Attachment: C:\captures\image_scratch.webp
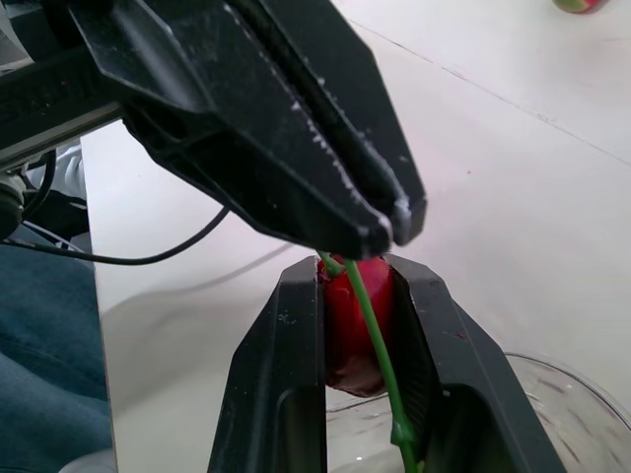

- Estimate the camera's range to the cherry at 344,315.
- about 7 cm
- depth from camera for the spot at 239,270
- about 30 cm
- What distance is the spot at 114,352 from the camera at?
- about 29 cm
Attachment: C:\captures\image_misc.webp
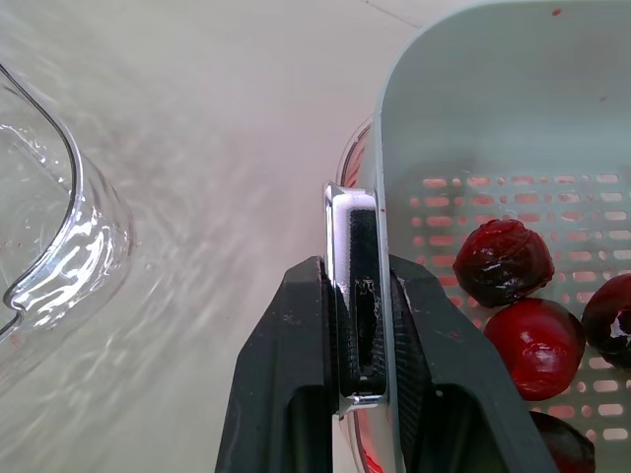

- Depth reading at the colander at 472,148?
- about 15 cm
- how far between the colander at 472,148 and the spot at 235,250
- about 12 cm
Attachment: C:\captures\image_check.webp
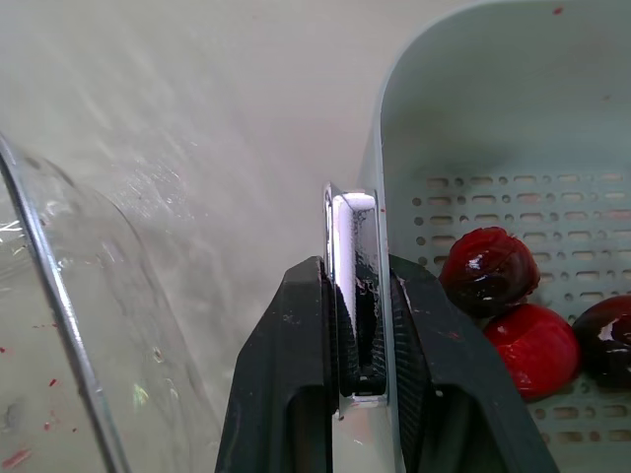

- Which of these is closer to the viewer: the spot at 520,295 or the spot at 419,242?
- the spot at 520,295
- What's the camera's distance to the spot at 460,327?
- about 6 cm
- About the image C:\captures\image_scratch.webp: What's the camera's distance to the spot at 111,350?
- about 29 cm
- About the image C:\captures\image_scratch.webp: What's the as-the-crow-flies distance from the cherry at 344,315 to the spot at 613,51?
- about 40 cm
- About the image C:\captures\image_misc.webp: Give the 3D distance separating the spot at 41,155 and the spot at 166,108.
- about 7 cm
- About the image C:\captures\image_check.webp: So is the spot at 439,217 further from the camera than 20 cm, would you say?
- no
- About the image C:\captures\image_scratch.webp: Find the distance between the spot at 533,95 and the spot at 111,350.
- about 39 cm
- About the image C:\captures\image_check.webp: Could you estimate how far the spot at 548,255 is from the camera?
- about 14 cm
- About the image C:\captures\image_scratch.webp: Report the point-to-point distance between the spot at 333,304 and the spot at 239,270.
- about 23 cm
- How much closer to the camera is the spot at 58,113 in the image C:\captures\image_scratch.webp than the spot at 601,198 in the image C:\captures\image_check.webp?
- 6 cm
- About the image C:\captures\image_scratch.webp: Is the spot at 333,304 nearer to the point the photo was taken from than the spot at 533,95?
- yes
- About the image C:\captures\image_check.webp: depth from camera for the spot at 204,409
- about 13 cm
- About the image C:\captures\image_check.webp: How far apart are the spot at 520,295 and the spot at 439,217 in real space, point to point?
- about 4 cm
